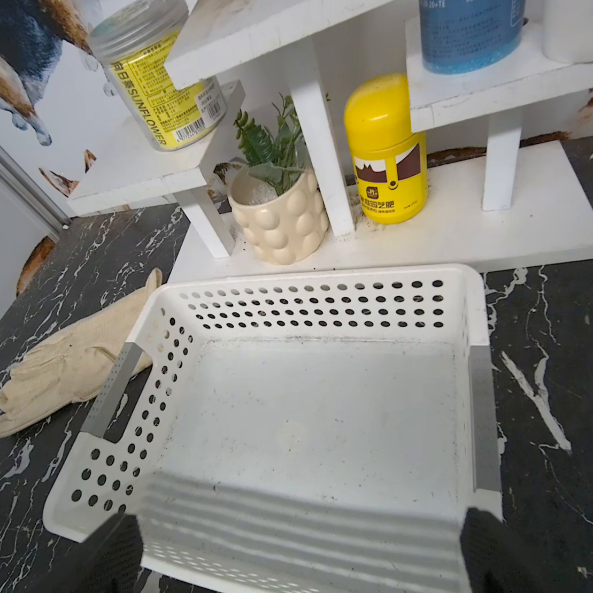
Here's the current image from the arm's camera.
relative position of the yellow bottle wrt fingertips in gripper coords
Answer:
7.4 cm to the right, 7.4 cm up, 30.0 cm forward
